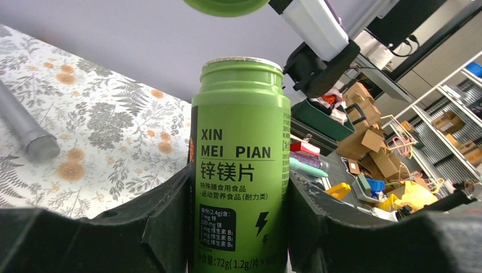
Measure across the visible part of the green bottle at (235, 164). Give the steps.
True span ≈ 4.4 cm
Endpoints: (189, 164), (288, 166)
Apparent span = √((288 − 189)² + (166 − 164)²) = 99 px
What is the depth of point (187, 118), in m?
0.78
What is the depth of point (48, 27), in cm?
67.0
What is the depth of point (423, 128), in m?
3.91
